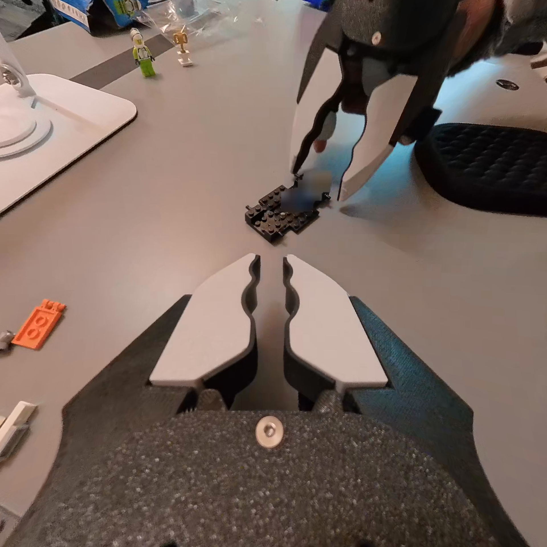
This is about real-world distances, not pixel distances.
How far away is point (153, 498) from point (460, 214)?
29.6 cm

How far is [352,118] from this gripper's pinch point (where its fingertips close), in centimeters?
26.9

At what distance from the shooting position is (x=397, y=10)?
5.81 inches

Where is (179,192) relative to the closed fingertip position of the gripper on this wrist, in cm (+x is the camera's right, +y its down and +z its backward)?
(-8.7, -6.7, -7.4)

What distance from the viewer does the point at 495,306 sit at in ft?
0.59

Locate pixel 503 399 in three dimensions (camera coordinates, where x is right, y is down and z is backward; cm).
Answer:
(15.0, 8.2, -15.0)

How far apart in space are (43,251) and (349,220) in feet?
0.84

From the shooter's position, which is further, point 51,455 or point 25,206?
point 25,206

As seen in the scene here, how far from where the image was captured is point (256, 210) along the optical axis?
20.2 cm

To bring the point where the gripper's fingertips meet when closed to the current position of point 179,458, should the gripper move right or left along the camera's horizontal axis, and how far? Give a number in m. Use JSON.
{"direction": "left", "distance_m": 0.017}

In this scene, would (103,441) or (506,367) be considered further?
(506,367)

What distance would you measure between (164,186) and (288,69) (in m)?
0.30

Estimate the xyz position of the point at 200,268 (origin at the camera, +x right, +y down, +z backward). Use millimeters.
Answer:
(-57, -4, -181)

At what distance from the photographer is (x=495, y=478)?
13.0 cm

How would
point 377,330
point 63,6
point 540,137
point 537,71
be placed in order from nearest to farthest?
point 377,330
point 540,137
point 63,6
point 537,71

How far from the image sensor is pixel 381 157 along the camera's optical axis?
0.588 ft

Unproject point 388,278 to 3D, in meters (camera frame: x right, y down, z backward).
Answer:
(0.094, 0.004, -0.188)

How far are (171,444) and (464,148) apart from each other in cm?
34.9

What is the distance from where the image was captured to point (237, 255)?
0.19 metres

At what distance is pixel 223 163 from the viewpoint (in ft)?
0.79

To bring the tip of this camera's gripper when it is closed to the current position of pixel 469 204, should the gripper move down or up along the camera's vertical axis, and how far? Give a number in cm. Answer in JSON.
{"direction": "up", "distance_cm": 6.0}

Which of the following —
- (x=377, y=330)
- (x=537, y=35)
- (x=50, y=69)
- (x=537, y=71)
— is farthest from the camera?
(x=537, y=71)

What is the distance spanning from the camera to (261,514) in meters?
0.04

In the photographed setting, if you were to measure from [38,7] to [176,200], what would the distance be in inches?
138.60

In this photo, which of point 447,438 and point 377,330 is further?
point 377,330

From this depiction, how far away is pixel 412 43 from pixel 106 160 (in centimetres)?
27.3

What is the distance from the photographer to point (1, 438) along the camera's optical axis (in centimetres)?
11.7
